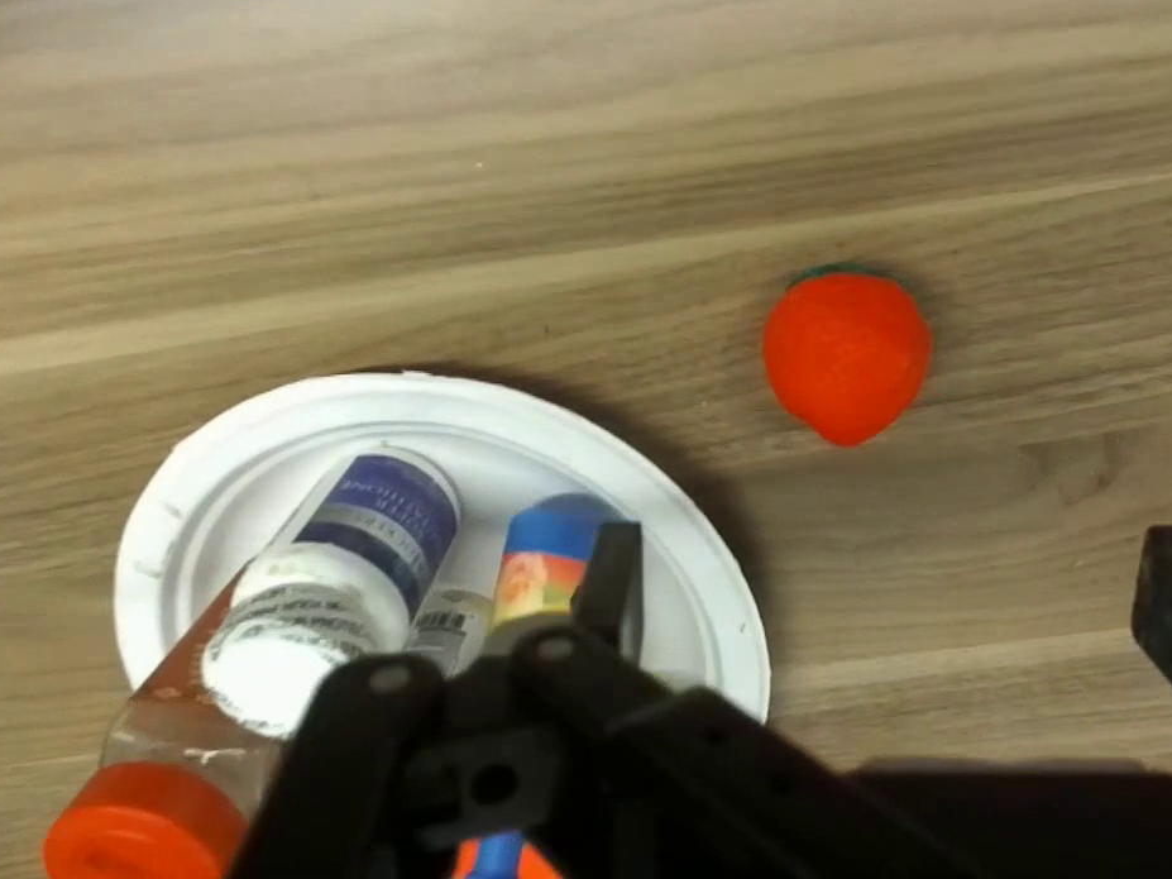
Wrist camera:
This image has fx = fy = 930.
### If the wrist camera were aimed at the orange toy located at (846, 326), which way should it pan to aim at the white bottle located at (335, 586), right or left?
left

### If I drag the orange toy straight away from the white bottle located at (335, 586), which way does it move in the image, right or left?
right

